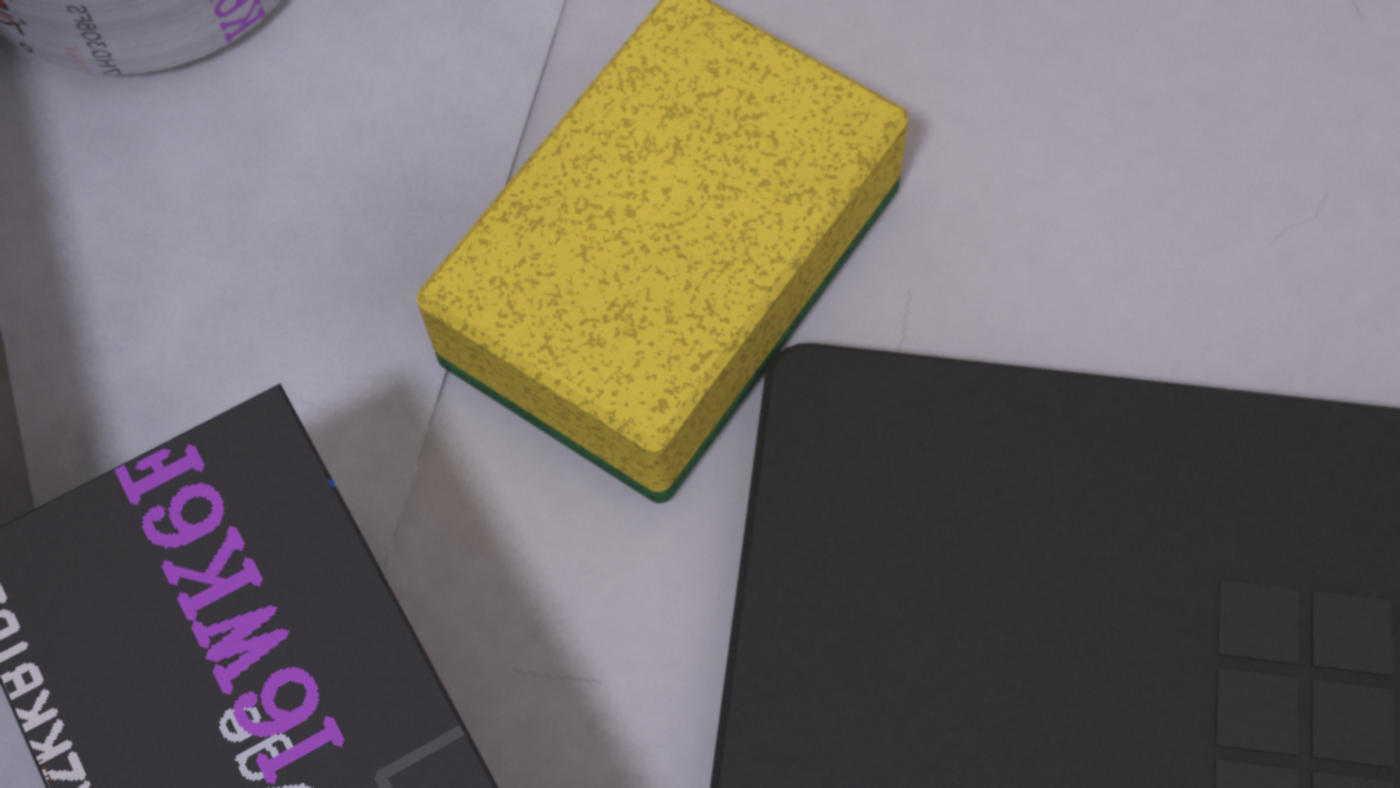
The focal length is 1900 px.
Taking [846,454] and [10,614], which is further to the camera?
[846,454]

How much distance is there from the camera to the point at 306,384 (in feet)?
1.416

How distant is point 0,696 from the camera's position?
0.404 metres

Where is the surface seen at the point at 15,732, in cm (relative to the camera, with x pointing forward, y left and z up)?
(40.0, 14.4, -7.1)

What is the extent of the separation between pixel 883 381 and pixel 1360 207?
0.125 metres

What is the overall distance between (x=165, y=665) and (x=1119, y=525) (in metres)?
0.196

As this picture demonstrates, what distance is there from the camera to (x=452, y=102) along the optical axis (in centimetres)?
46.2

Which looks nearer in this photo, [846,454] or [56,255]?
[846,454]

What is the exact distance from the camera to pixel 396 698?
0.330 m

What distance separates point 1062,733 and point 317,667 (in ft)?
0.496

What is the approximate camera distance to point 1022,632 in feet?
1.293

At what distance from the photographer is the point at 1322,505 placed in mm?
404

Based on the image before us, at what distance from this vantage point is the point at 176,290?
442 mm

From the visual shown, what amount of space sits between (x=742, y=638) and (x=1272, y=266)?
15.4 centimetres

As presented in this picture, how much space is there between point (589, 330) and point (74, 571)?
4.53 inches

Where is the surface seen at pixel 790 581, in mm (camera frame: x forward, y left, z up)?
(400, -19, -39)

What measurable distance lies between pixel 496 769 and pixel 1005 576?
0.114 m

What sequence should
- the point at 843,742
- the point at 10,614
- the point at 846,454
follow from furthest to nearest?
the point at 846,454 > the point at 843,742 > the point at 10,614

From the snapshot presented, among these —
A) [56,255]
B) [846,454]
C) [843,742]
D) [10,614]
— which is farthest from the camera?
[56,255]

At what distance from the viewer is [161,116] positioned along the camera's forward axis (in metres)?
0.462

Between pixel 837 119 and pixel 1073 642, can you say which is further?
pixel 837 119

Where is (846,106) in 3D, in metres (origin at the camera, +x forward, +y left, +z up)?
(0.420, -0.032, 0.063)

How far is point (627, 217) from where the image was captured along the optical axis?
0.410 m
